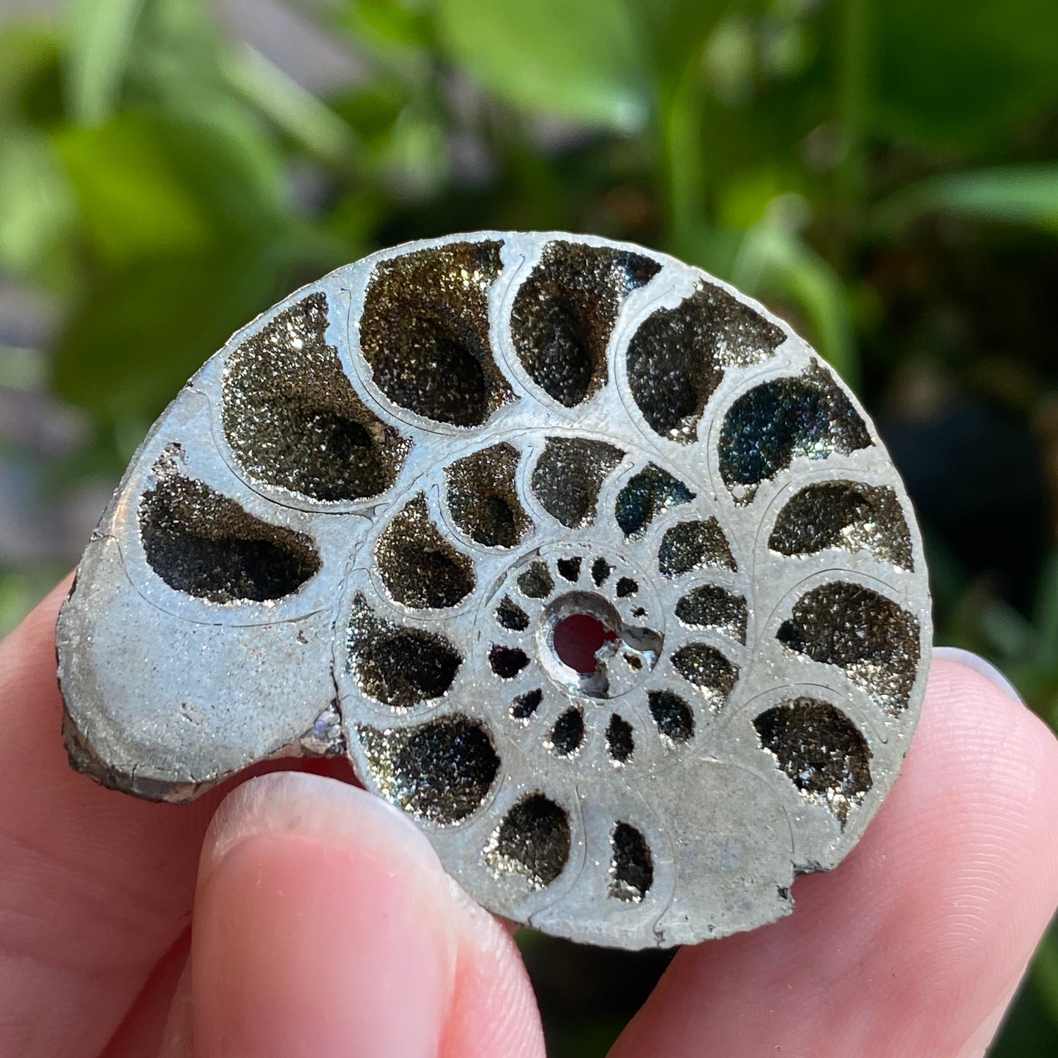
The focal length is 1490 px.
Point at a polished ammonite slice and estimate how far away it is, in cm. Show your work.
Pixel: (522, 581)
Edge pixels: (116, 504), (928, 657)
Size in the image = √((928 - 116)² + (657 - 504)²) = 826 px
Actual size ≈ 3.9 cm
Distance from the camera = focal length · actual size / size in the image = 1490 · 3.9 / 826 = 7.0 cm
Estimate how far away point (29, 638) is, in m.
0.080
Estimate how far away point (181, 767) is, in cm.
6.5
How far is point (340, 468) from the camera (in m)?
0.072
